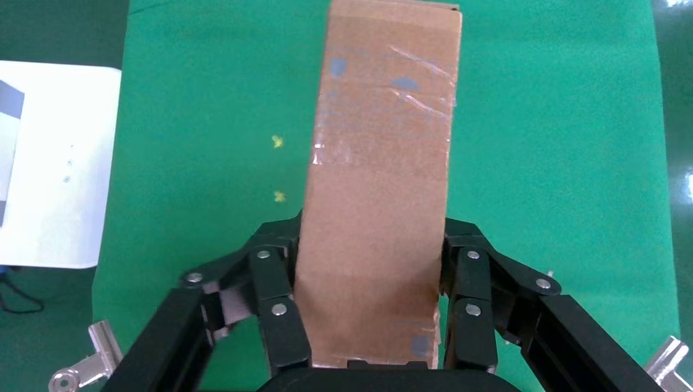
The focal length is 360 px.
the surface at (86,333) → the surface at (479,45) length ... 50.9 cm.
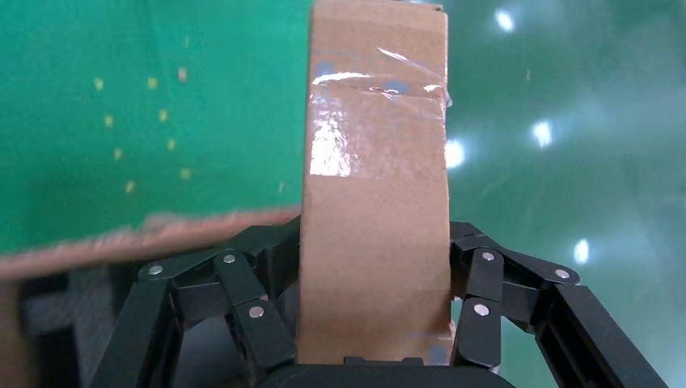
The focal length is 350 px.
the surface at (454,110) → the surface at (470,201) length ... 19.0 cm.
